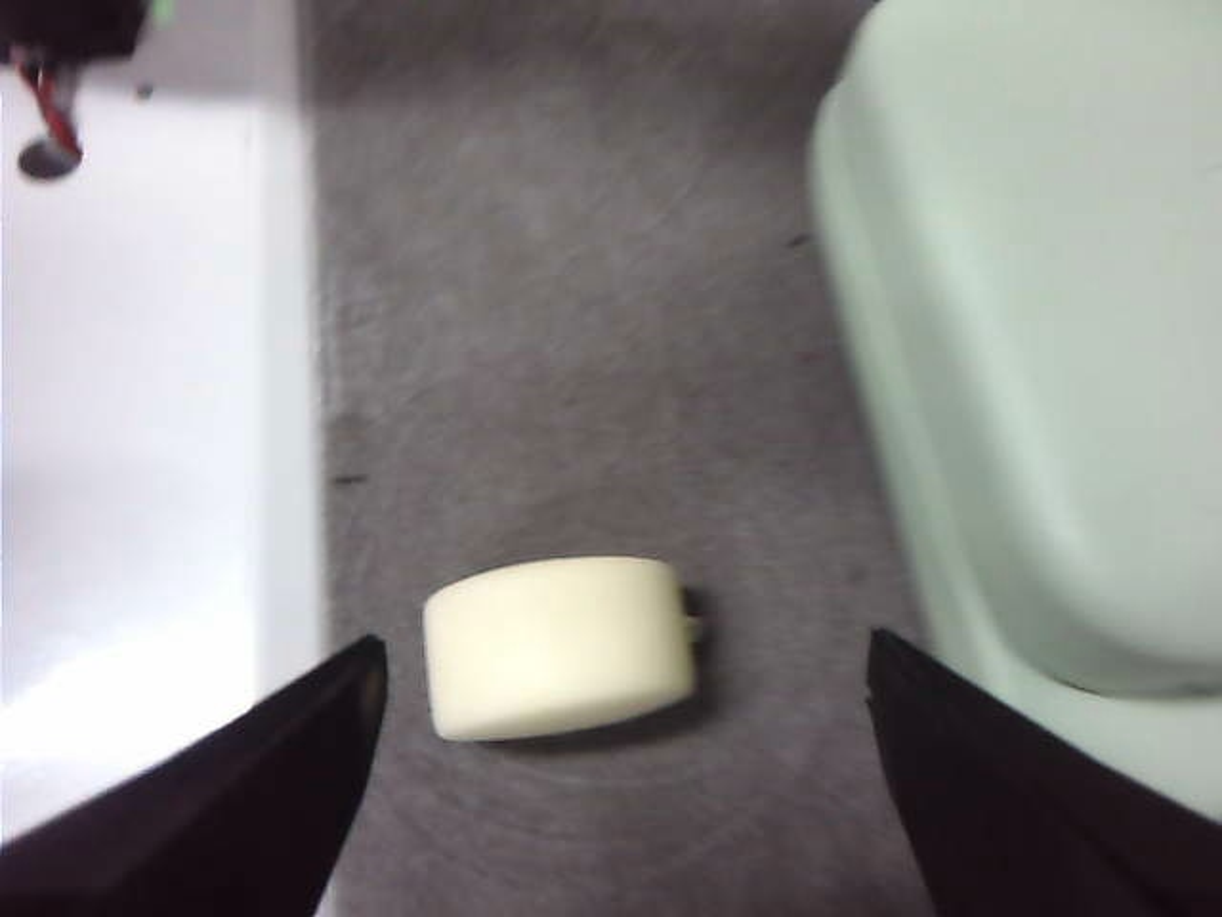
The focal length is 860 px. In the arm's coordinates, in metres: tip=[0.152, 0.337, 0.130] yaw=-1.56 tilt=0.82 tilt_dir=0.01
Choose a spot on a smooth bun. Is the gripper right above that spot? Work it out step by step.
Smooth bun: pixel (558, 648)
Spot straight below the gripper: (627, 751)
Error right in the picture ≈ -0.016 m
Error up in the picture ≈ 0.017 m
Picture right, in the arm's axes = (cos(yaw), sin(yaw)) = (cos(-1.56), sin(-1.56)) = (0.011, -1.000)
Picture up, in the arm's axes = (-sin(yaw), cos(yaw)) = (1.000, 0.011)
Move = error right × picture right + error up × picture up = -0.016 × (0.011, -1.000) + 0.017 × (1.000, 0.011) = (0.017, 0.016) m
New position = tip + move = (0.152, 0.337) + (0.017, 0.016) = (0.169, 0.353) m
Length of the move = √(0.017² + 0.016²) = 0.023 m
Lined up (within 0.02 m)? 0.023 ≥ 0.02, so no
